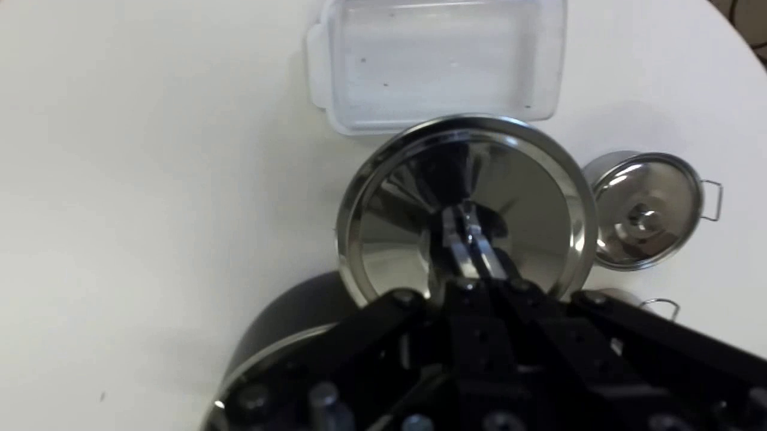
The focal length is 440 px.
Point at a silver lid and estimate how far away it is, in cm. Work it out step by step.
Position in the image: (480, 159)
Edges: (338, 213), (593, 202)
Span in pixels = √((593 - 338)² + (213 - 202)²) = 255 px
Physical span ≈ 10.2 cm
Distance = focal length × physical span / span in pixels = 440 × 10.2 / 255 = 17.6 cm
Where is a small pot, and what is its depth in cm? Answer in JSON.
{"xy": [645, 183], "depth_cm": 33.3}
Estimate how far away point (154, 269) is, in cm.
38.6
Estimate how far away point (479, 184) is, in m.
0.174
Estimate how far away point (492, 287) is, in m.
0.133
